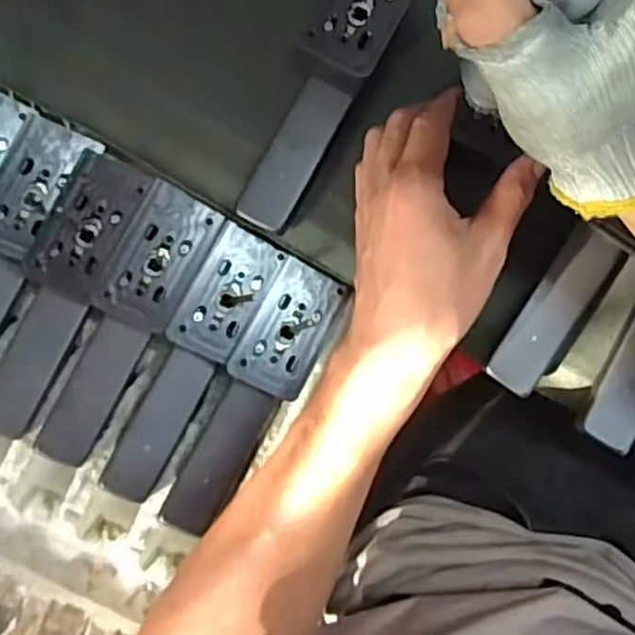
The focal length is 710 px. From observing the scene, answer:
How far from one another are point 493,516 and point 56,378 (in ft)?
1.048

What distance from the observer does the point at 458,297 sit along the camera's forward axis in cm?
35.7

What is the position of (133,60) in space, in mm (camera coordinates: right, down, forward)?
(-114, -166, 454)

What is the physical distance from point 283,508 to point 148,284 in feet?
0.547

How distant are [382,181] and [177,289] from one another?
6.58 inches

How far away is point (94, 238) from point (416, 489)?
0.300 meters

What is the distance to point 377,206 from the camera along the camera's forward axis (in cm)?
36.5

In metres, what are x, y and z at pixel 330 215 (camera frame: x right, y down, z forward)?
(0.010, -0.066, 0.439)

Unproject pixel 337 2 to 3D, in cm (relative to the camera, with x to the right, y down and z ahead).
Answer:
(1.2, -18.4, 38.9)

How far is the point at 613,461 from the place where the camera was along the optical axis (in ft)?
1.693

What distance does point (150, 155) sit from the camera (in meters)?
0.461

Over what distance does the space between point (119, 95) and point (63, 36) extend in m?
0.052

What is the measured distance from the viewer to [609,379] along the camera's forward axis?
0.407 m

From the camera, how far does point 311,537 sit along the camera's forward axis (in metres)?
0.394

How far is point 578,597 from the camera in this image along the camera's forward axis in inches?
18.26

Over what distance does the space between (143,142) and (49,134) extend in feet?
0.201

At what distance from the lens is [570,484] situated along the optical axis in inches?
20.60

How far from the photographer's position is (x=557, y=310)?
0.413 m
